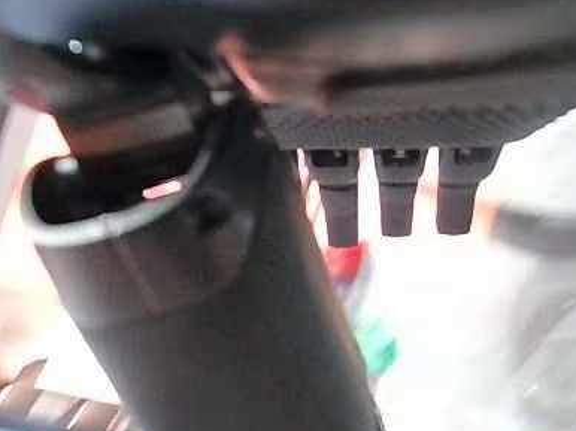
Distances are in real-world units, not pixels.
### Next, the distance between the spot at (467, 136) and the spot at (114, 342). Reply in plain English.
The estimated distance from the spot at (114, 342) to the spot at (467, 136) is 0.061 m.

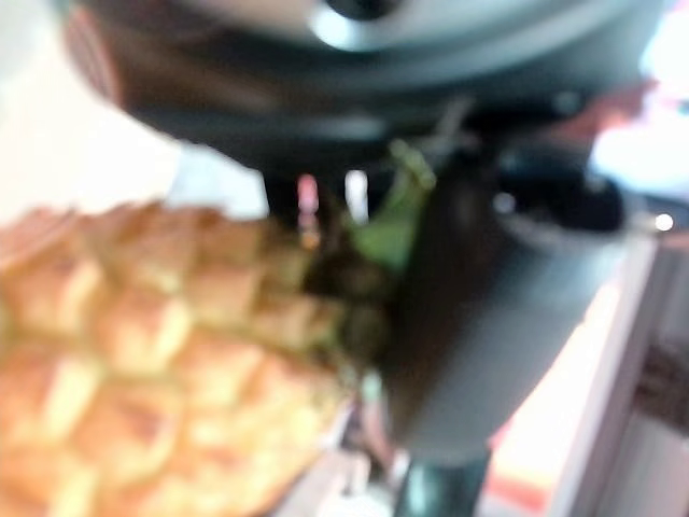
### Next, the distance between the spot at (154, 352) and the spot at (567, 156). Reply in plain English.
The estimated distance from the spot at (567, 156) to the spot at (154, 352) is 0.094 m.

